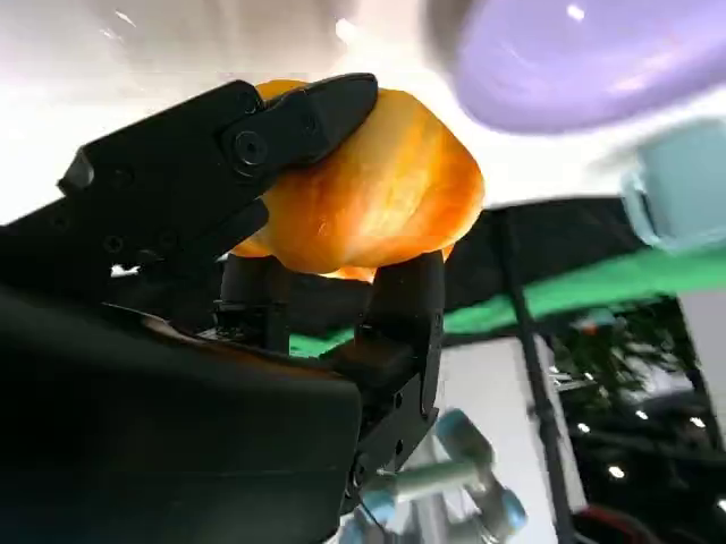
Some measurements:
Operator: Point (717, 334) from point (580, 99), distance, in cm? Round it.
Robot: Straight line: 271 centimeters.
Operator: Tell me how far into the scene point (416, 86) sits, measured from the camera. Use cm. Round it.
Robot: The depth is 25 centimeters.
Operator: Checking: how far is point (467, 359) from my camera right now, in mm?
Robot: Estimated at 2118 millimeters.
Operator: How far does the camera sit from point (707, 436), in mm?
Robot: Maybe 4285 millimeters.
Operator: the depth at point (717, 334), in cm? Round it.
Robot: The camera is 230 centimeters from point (717, 334).
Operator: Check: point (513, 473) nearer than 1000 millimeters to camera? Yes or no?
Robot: No
